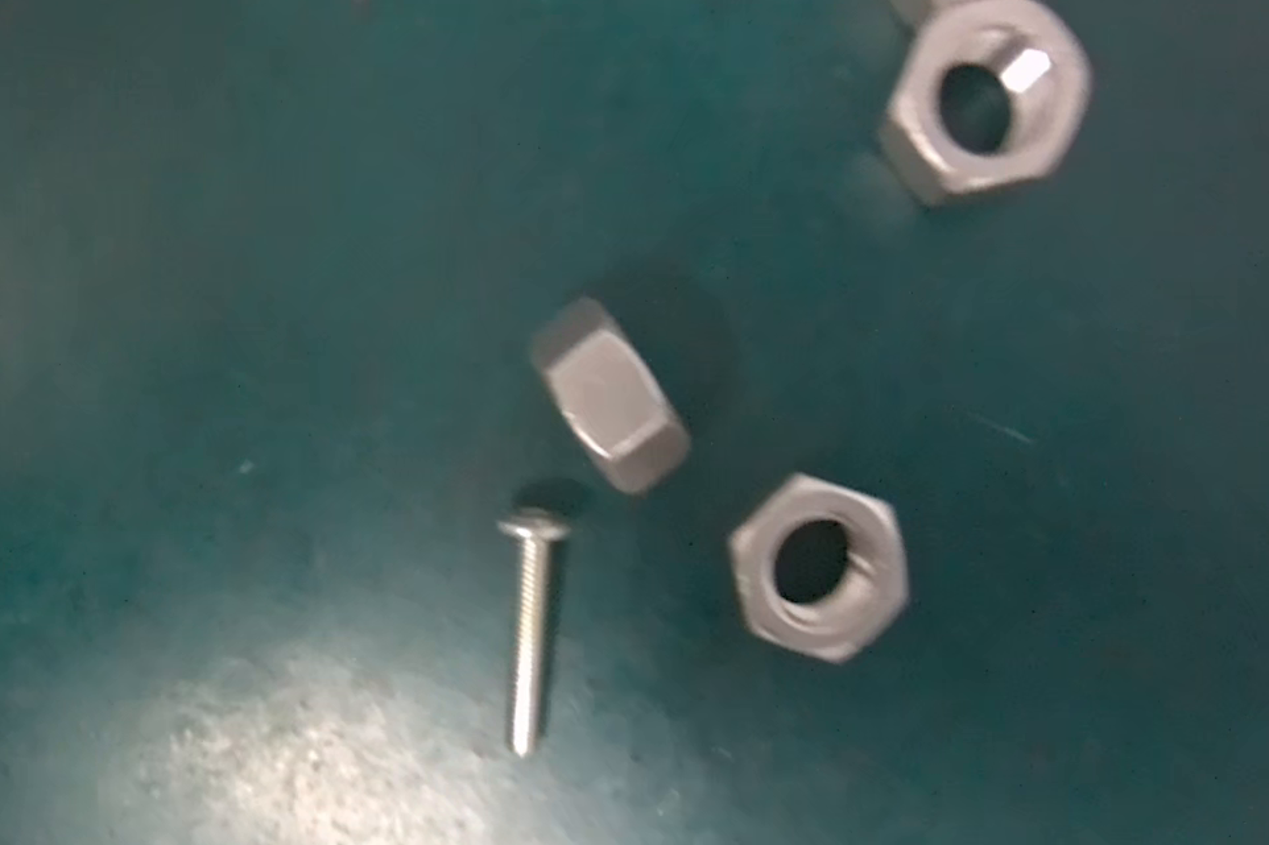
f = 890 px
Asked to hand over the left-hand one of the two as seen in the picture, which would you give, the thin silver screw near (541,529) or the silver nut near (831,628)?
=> the thin silver screw
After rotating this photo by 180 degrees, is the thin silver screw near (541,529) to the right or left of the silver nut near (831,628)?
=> right
